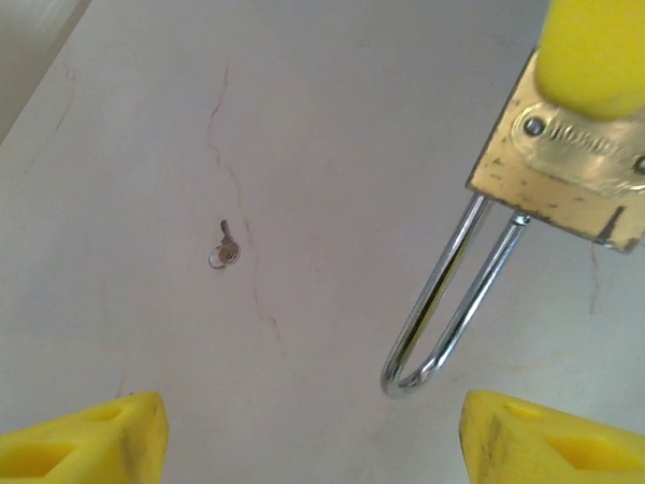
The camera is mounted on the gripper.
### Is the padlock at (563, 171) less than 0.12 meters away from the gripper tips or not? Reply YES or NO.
YES.

